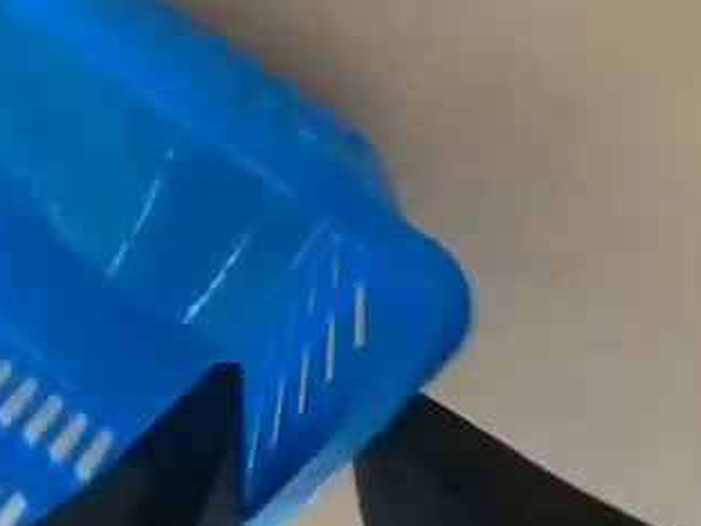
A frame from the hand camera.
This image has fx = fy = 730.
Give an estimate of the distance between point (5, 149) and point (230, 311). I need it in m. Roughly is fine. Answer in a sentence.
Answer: It comes to 0.06 m.
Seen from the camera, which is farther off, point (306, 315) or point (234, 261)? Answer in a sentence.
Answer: Point (234, 261) is more distant.
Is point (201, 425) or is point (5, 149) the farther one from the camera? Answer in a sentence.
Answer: I'd go with point (5, 149).
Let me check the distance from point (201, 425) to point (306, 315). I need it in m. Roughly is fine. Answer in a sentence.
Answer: That's roughly 0.04 m.
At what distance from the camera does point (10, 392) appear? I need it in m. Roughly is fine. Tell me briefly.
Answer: Close to 0.14 m.
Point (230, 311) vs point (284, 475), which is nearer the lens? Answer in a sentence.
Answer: Point (284, 475) is in front.
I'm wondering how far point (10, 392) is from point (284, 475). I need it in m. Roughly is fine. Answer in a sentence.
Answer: My estimate is 0.08 m.
